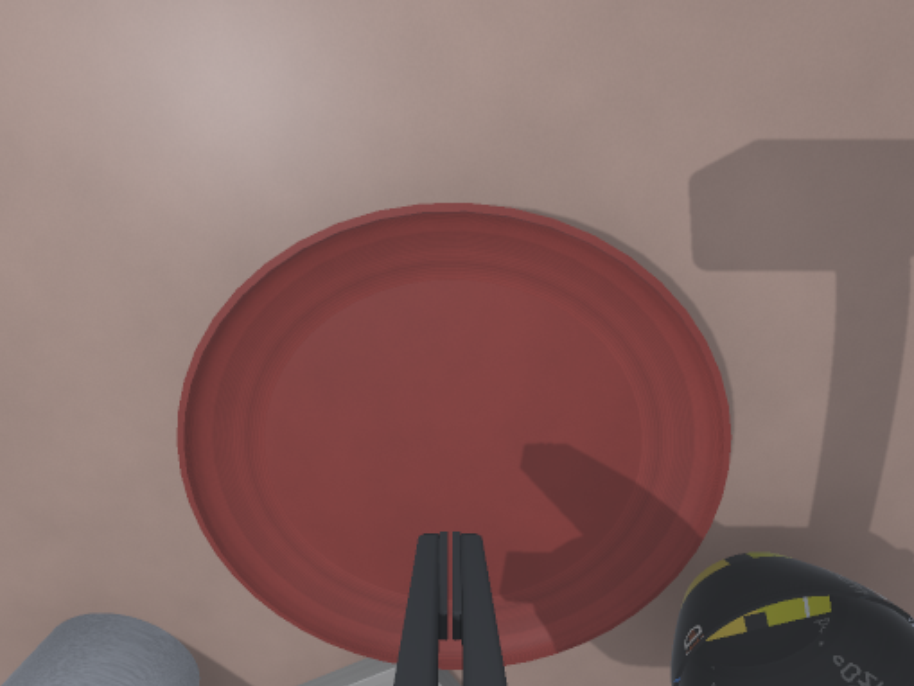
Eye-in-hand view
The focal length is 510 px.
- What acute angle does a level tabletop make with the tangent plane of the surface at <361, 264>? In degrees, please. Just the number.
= 23
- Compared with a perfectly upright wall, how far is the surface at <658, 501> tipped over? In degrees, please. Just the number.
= 68
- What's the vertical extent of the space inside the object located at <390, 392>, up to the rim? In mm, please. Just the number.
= 13
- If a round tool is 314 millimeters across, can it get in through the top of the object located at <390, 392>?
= nope
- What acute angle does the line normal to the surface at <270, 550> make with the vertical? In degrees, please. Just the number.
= 25
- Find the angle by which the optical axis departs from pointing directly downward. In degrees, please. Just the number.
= 21
